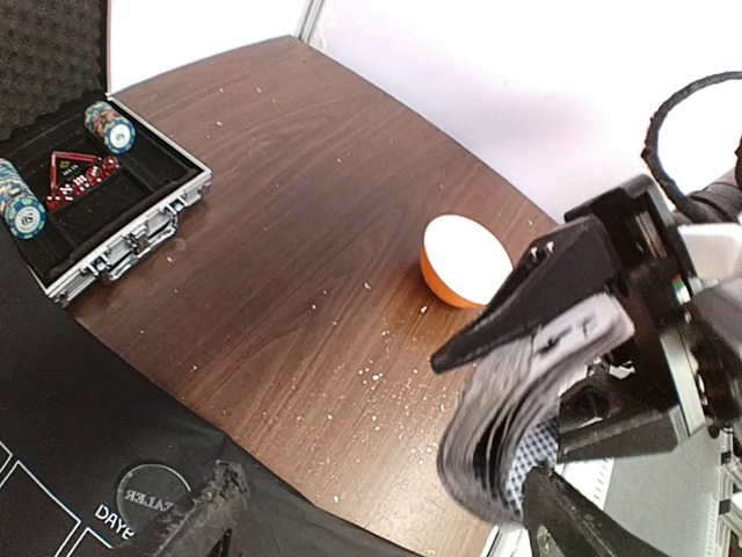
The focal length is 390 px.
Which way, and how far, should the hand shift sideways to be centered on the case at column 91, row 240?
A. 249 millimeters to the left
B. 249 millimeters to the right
A
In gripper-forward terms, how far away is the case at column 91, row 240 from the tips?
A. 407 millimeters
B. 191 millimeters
B
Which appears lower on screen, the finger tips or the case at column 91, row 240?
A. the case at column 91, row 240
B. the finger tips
B
